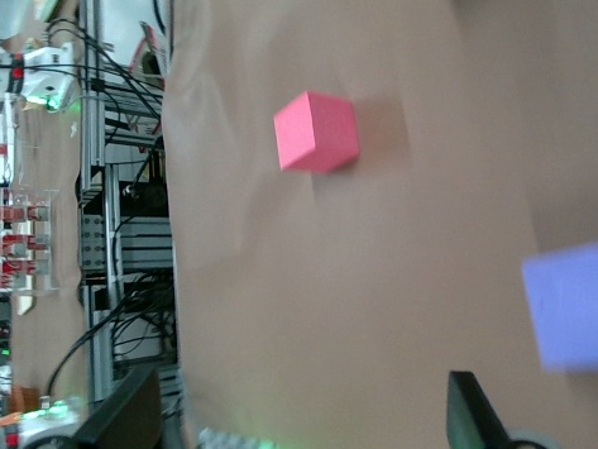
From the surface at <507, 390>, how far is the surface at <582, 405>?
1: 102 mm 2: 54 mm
2
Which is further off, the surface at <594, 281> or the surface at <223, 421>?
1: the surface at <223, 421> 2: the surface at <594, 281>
1
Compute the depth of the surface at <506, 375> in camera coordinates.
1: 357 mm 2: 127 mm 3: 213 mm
1
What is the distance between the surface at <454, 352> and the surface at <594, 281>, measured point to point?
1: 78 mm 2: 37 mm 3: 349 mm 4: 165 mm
4
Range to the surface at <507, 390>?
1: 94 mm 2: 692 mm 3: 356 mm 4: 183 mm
3
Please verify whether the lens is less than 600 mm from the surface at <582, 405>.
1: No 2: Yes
2
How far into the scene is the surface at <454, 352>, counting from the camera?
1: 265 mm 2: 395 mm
2
